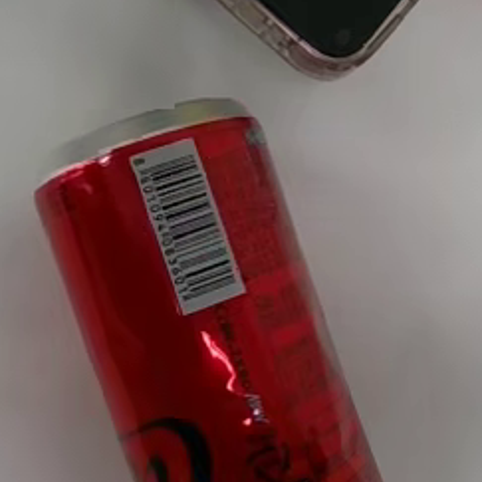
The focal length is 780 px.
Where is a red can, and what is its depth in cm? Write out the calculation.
Position in the image: (215, 365)
Edge pixels: (110, 410), (327, 333)
Size in the image = √((327 - 110)² + (410 - 333)²) = 230 px
Physical size ≈ 4.8 cm
Depth = focal length · physical size / size in the image = 780 · 4.8 / 230 = 16.3 cm
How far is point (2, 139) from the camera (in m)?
0.194
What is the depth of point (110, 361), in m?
0.157
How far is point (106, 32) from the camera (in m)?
0.202
